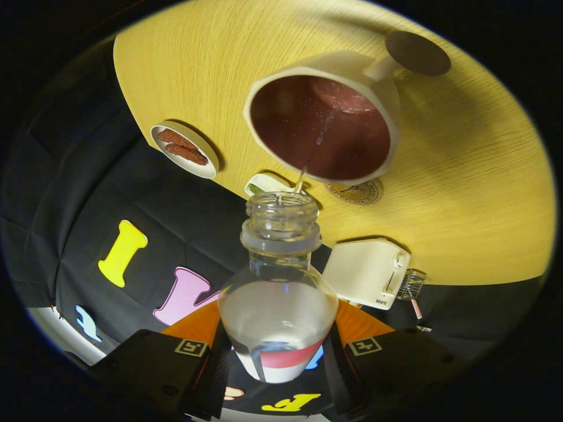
<question>What is the depth value of the spot at pixel (195, 268) (centimetres)? Leave out the unit.</question>
<answer>59.9</answer>
<question>Distance between the spot at pixel (417, 211) and the spot at pixel (393, 239) please
In centimetres, please. Leave out the unit.</question>
<answer>15.7</answer>
<question>Does the spot at pixel (248, 138) appear closer to the camera than the spot at pixel (393, 239) in this picture? Return a boolean.</question>
<answer>true</answer>
<question>camera to the spot at pixel (380, 227) distance pls
In centimetres, please. Leave out the unit.</question>
<answer>37.5</answer>
